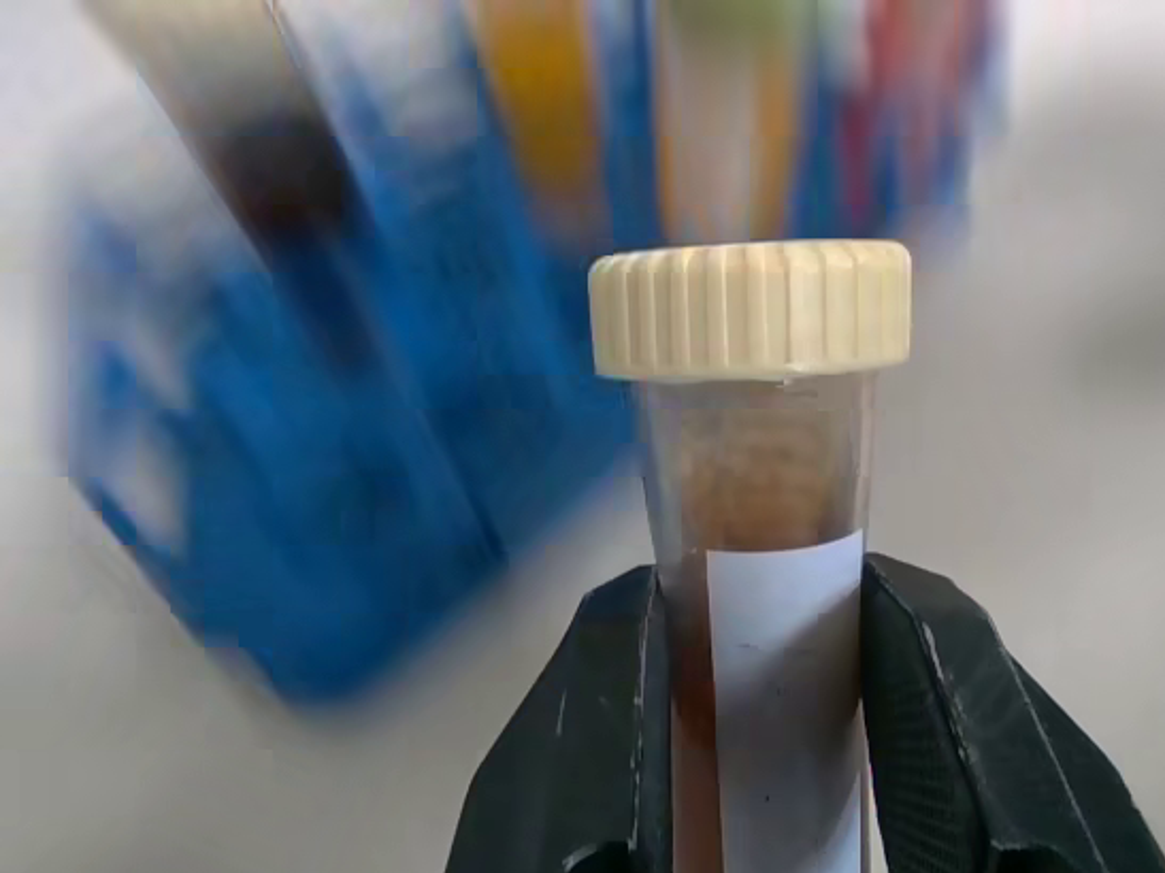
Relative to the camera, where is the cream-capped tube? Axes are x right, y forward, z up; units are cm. 0.6, 7.5, 1.5
